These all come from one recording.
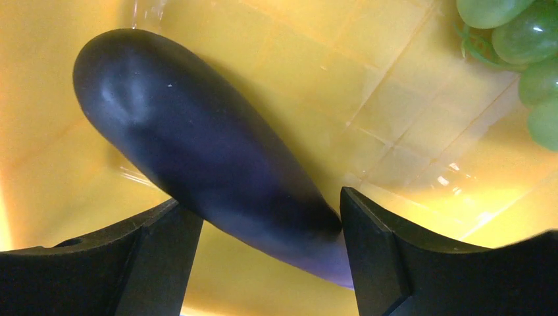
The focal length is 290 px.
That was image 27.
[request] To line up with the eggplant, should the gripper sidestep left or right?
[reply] left
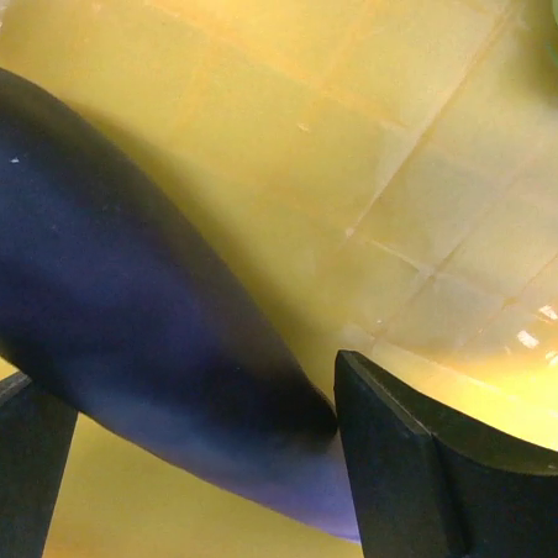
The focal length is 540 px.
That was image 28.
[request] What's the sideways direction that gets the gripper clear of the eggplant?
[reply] right
